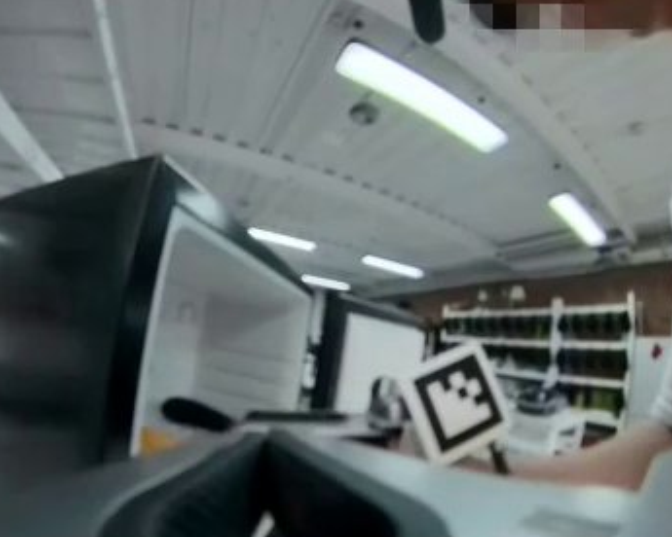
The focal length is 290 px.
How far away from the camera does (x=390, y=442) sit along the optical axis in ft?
0.585

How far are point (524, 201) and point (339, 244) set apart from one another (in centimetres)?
271.4

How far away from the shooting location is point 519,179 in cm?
285.4

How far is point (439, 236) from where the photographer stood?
169.01 inches

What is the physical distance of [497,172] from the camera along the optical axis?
9.161ft

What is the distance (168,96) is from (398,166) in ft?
7.314

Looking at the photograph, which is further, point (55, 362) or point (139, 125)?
point (139, 125)

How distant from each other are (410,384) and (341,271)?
518.0 cm

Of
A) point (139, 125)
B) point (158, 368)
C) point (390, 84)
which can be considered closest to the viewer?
point (158, 368)

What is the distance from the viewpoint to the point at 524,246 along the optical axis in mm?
4048

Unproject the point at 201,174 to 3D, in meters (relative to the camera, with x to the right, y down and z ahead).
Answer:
(-1.574, -1.176, 3.206)

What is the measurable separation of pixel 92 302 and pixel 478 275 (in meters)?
5.373

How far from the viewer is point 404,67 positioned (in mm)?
1400

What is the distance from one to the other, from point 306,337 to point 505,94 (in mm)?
2014

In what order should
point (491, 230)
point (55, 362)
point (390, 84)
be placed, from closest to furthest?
point (55, 362), point (390, 84), point (491, 230)

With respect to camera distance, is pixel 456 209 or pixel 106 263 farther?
pixel 456 209

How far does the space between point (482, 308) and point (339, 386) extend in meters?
4.806

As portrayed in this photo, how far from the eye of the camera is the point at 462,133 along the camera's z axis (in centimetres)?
179.2

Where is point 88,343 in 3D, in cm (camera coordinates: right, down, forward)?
(-12.7, 3.9, 11.5)

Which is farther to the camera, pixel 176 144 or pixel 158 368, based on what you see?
pixel 176 144

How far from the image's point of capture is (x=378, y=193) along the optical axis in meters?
3.504

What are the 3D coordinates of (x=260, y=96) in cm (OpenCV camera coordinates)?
(-53.8, -136.7, 207.9)

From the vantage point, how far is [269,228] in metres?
4.546
